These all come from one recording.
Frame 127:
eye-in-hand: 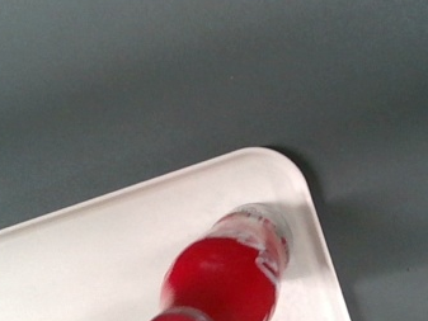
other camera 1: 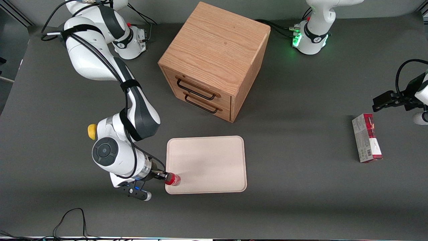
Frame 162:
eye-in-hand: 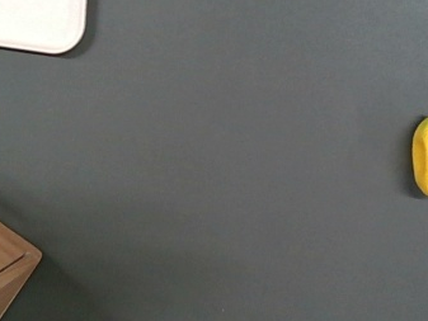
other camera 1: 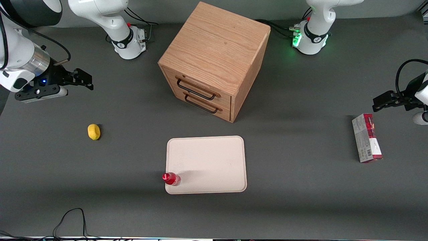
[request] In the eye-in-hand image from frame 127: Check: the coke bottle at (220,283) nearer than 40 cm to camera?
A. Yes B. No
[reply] A
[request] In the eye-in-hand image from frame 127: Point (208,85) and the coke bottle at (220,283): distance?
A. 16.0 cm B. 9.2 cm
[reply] A
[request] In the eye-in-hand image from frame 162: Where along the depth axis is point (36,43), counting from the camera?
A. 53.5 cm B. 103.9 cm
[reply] A
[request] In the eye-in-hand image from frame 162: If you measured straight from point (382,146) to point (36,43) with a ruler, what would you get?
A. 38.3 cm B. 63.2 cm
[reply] A
